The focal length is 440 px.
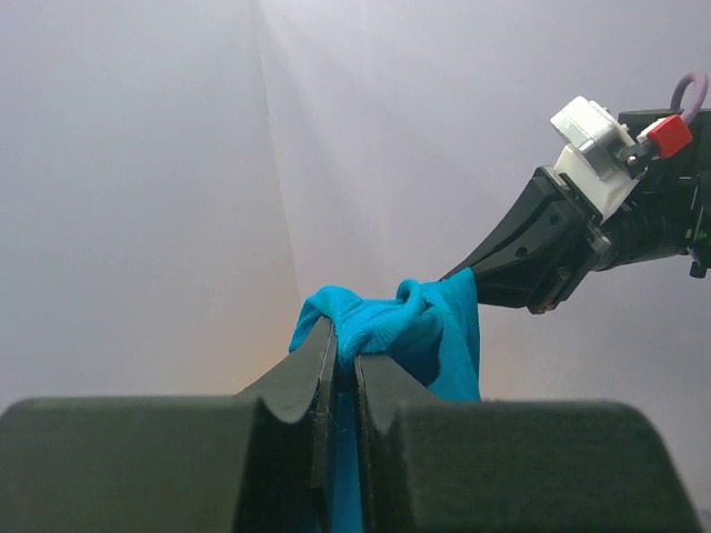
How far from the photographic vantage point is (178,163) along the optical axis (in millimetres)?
745

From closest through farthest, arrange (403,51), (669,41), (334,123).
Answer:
(669,41)
(403,51)
(334,123)

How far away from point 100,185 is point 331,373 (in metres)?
0.672

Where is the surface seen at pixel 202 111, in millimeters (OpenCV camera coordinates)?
(-259, -286, 779)

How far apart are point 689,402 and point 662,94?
462 mm

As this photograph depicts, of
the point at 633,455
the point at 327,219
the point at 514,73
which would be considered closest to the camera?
the point at 633,455

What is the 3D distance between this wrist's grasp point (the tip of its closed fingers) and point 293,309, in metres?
0.877

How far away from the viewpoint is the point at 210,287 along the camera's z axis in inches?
32.09

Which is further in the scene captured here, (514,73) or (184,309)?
(184,309)

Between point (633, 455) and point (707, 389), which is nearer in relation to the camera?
point (633, 455)

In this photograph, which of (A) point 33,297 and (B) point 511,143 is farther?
(B) point 511,143

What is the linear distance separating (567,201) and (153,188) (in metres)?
0.628

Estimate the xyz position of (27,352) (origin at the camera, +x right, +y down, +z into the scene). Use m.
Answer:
(-0.424, 0.109, 0.570)

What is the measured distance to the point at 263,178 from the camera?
914 millimetres

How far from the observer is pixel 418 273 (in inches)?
33.11

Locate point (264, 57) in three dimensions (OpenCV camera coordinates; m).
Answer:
(-0.165, -0.429, 0.871)

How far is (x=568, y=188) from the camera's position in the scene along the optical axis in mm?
308

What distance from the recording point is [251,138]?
88.1 centimetres

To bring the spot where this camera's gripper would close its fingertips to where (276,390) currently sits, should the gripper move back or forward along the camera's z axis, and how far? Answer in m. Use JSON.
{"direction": "back", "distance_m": 0.068}

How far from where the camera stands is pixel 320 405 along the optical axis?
76 millimetres

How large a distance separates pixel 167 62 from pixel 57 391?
1.763ft

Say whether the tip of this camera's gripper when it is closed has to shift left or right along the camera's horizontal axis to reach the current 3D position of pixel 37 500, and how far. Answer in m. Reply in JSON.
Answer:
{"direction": "left", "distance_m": 0.019}

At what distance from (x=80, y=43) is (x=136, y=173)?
188 millimetres

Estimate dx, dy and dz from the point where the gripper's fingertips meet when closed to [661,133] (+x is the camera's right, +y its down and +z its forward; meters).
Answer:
(0.189, -0.099, 0.107)

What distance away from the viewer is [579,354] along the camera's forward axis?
2.404ft

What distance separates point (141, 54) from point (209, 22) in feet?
0.551

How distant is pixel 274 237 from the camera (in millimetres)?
953
